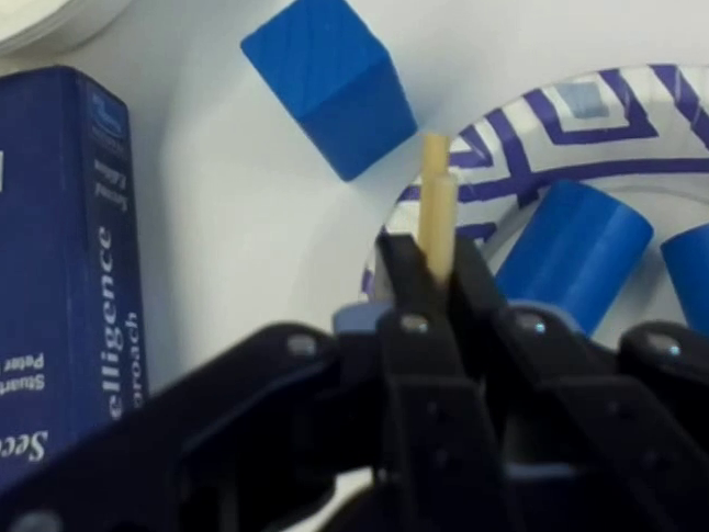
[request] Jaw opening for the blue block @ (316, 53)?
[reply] 29 millimetres
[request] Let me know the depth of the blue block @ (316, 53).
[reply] 207 millimetres
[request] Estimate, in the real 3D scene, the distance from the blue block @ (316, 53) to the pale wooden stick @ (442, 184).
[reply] 65 millimetres
